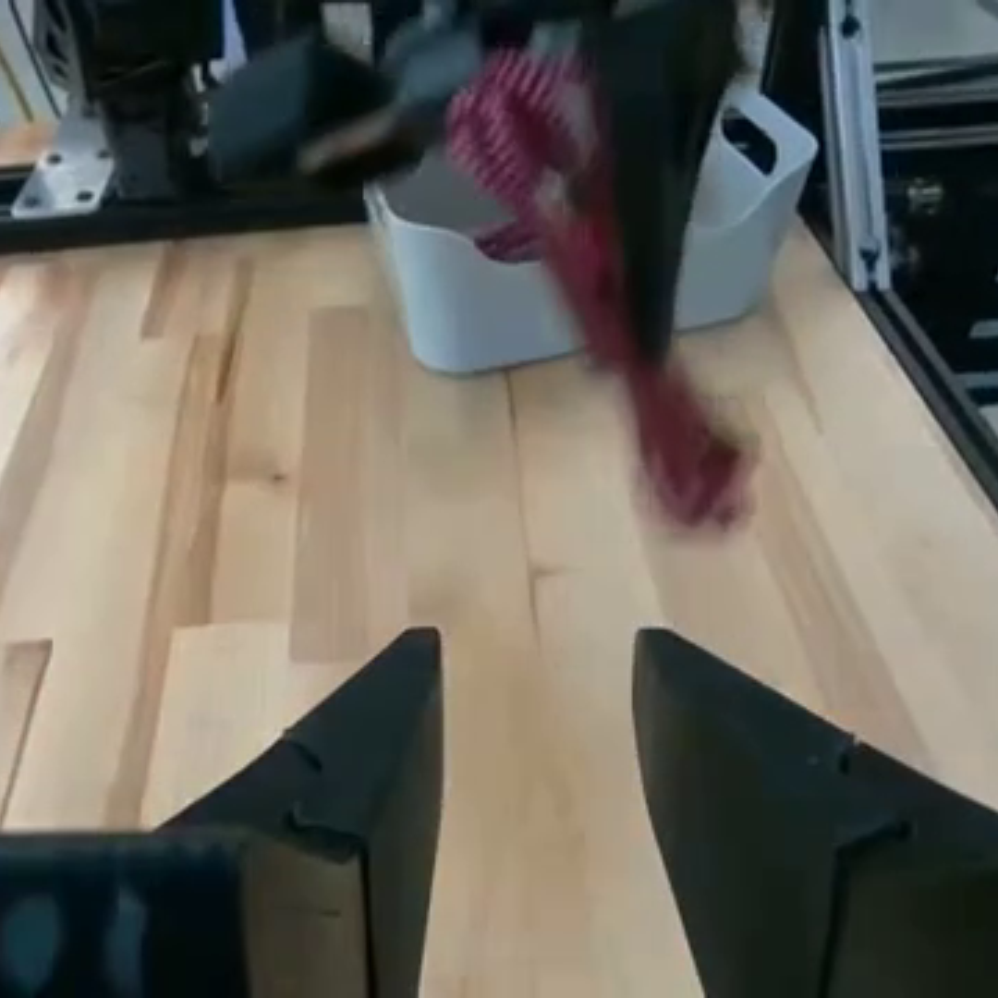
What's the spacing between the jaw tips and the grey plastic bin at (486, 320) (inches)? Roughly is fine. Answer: 12 in.
